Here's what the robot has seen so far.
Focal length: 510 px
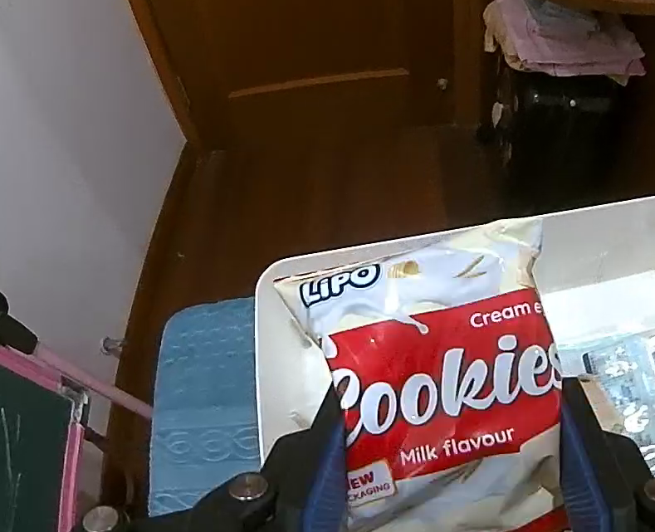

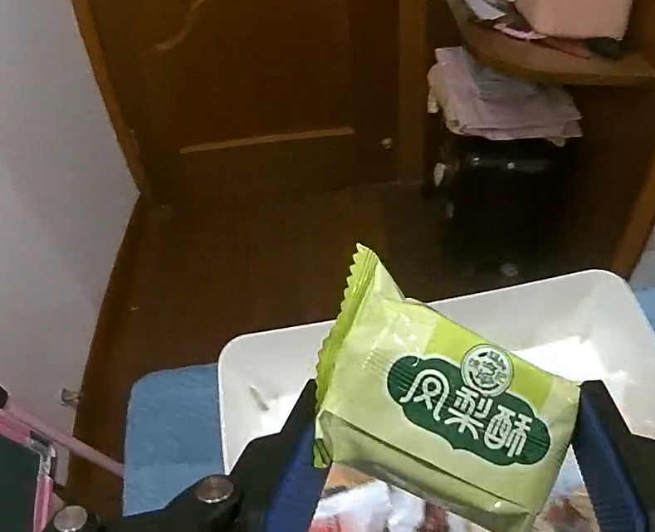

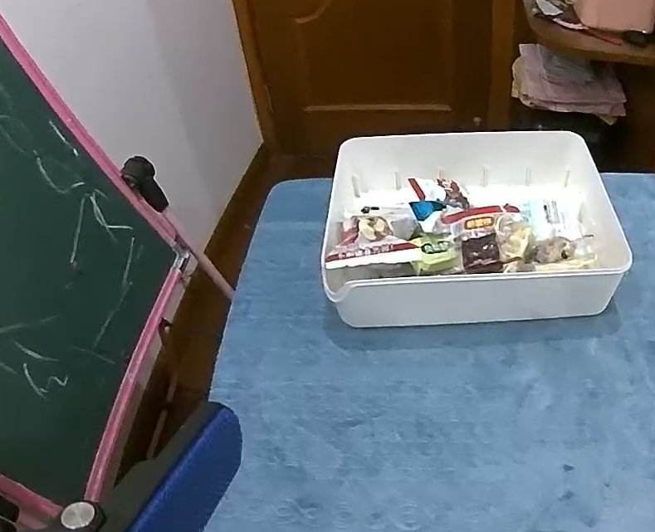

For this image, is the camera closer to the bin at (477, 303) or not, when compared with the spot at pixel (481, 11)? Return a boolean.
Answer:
true
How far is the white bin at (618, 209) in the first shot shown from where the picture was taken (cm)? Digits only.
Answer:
30
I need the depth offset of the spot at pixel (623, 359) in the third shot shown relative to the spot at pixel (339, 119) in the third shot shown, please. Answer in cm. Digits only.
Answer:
-137
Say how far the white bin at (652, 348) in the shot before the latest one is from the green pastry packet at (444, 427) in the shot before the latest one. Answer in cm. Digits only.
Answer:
30
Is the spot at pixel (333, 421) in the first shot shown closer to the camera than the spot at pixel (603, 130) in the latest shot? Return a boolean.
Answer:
true
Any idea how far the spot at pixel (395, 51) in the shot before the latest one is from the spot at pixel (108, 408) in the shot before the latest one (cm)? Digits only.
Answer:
117
